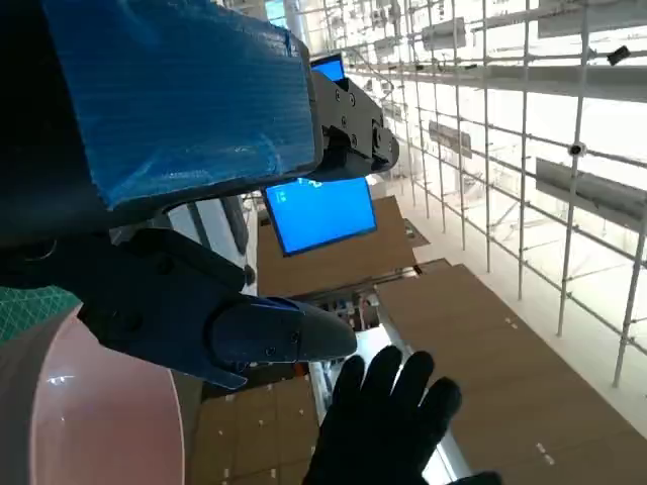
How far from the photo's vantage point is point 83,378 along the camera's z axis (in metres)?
0.304

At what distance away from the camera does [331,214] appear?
4.421 feet

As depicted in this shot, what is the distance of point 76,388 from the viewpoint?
300mm

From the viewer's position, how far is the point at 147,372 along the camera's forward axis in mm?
323

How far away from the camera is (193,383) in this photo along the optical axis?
2715mm

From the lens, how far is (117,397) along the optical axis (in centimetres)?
31.5

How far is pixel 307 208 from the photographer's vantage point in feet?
4.332
